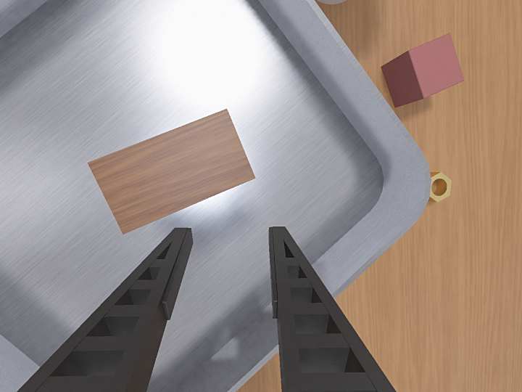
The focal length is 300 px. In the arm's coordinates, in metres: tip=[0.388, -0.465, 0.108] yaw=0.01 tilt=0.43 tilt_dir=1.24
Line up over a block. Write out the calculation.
Block: pixel (172, 170)
Where the gripper would land: (221, 203)
Error right in the picture ≈ -0.029 m
Error up in the picture ≈ 0.022 m
Picture right, in the arm's axes = (cos(yaw), sin(yaw)) = (cos(0.01), sin(0.01)) = (1.000, 0.010)
Picture up, in the arm's axes = (-sin(yaw), cos(yaw)) = (-0.010, 1.000)
Move = error right × picture right + error up × picture up = -0.029 × (1.000, 0.010) + 0.022 × (-0.010, 1.000) = (-0.029, 0.022) m
New position = tip + move = (0.388, -0.465) + (-0.029, 0.022) = (0.359, -0.443) m
Length of the move = √((-0.029)² + 0.022²) = 0.036 m
Lined up before the move (within 0.02 m)? 0.036 ≥ 0.02, so no
